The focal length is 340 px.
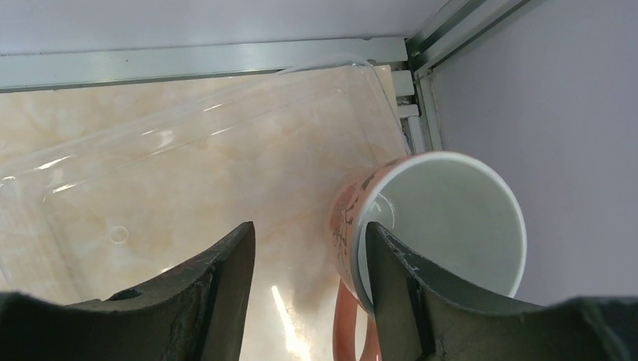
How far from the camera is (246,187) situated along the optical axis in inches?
8.88

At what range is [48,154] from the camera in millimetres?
198

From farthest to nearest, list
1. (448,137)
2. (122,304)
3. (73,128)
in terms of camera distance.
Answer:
1. (448,137)
2. (73,128)
3. (122,304)

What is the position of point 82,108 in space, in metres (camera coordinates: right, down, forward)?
(-0.145, -0.044, 0.205)

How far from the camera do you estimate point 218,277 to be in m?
0.09

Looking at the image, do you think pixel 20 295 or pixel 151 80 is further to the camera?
pixel 151 80

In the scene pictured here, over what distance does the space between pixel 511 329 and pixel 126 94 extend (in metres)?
0.24

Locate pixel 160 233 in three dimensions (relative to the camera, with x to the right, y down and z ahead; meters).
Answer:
(-0.099, 0.033, 0.209)

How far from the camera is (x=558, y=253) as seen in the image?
216 mm

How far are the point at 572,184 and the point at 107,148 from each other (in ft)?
0.93

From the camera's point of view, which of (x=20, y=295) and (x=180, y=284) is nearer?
(x=20, y=295)

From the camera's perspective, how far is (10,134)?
194mm

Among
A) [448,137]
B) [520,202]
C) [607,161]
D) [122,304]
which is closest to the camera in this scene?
[122,304]

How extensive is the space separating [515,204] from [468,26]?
0.500 ft

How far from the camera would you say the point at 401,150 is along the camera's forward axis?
0.843 feet

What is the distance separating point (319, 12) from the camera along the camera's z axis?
0.755 feet

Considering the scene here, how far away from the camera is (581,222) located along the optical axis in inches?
7.85

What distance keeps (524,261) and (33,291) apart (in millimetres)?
258

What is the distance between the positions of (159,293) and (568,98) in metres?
0.23

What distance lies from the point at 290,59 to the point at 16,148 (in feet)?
0.59

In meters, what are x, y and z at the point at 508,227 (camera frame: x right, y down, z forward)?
(0.087, 0.022, 0.153)

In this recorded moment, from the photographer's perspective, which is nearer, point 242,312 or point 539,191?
point 242,312

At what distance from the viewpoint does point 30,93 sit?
7.83 inches
